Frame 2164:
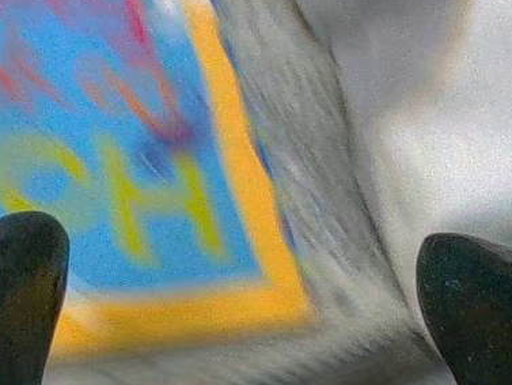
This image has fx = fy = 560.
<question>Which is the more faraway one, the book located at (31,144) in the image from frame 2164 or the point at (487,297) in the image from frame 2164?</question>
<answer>The book located at (31,144) in the image from frame 2164.</answer>
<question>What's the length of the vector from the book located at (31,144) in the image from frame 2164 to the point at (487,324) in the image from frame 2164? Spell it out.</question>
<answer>Sixteen centimetres.</answer>
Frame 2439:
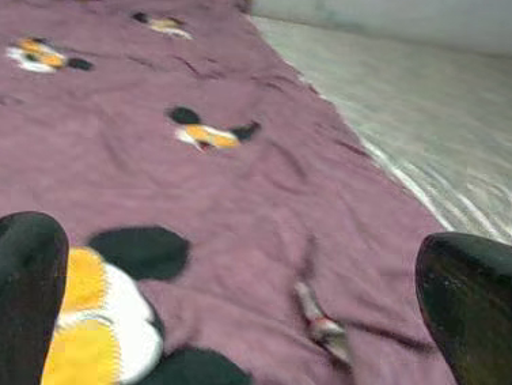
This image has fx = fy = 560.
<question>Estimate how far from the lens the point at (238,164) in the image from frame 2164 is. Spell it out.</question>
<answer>Twenty-two centimetres.</answer>
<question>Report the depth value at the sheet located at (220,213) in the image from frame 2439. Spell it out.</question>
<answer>Sixty-three centimetres.</answer>
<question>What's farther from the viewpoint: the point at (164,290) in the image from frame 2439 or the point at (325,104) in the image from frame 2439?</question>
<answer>The point at (325,104) in the image from frame 2439.</answer>
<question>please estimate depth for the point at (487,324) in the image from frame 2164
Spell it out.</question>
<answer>Eight centimetres.</answer>
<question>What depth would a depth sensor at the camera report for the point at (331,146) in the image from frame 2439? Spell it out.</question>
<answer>Eighty-seven centimetres.</answer>
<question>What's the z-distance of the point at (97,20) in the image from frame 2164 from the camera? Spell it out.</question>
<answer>Twenty-three centimetres.</answer>
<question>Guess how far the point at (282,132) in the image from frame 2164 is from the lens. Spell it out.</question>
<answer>Twenty-five centimetres.</answer>
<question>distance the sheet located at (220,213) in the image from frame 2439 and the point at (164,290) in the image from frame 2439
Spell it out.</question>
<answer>Sixteen centimetres.</answer>
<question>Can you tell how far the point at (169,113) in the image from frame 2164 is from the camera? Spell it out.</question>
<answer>Twenty-two centimetres.</answer>
